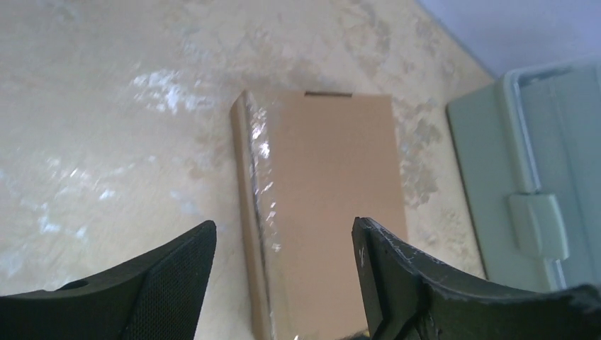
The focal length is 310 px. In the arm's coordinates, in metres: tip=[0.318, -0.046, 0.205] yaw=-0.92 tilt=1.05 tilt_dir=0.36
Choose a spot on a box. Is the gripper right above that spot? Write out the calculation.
Box: pixel (316, 141)
Going straight down, the gripper lands at: (213, 217)
Error right in the picture ~ 0.087 m
Error up in the picture ~ 0.078 m
Picture right, in the arm's axes = (cos(yaw), sin(yaw)) = (cos(-0.92), sin(-0.92)) = (0.606, -0.796)
Picture up, in the arm's axes = (-sin(yaw), cos(yaw)) = (0.796, 0.606)
Move = error right * picture right + error up * picture up = 0.087 * (0.606, -0.796) + 0.078 * (0.796, 0.606) = (0.115, -0.022) m
New position = tip + move = (0.318, -0.046) + (0.115, -0.022) = (0.433, -0.068) m
Distance to move = sqrt(0.115**2 + (-0.022)**2) = 0.117 m
Lined up (within 0.02 m)? 0.117 >= 0.02, so no
